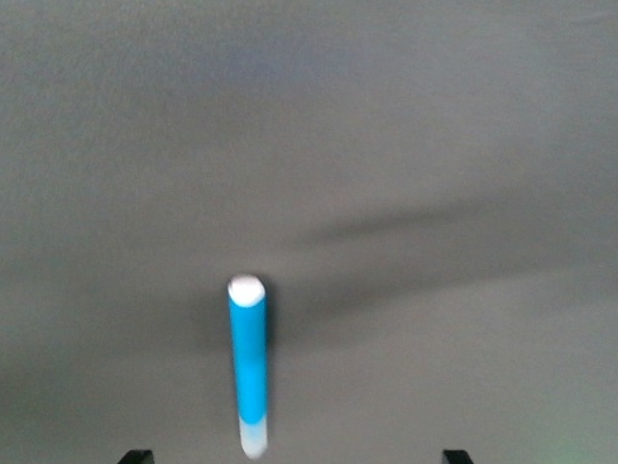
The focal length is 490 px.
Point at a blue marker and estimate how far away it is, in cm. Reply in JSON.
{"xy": [245, 290], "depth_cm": 20.7}
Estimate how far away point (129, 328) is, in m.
0.231
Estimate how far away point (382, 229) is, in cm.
19.3
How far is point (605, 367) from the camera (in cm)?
25.1
